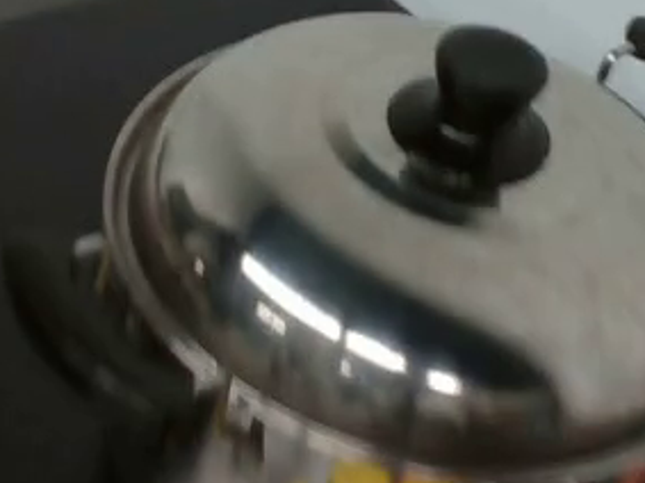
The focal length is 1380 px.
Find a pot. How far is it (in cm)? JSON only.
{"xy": [404, 288], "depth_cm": 40.9}
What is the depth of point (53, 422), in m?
0.529
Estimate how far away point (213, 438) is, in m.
0.431
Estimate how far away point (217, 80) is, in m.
0.474
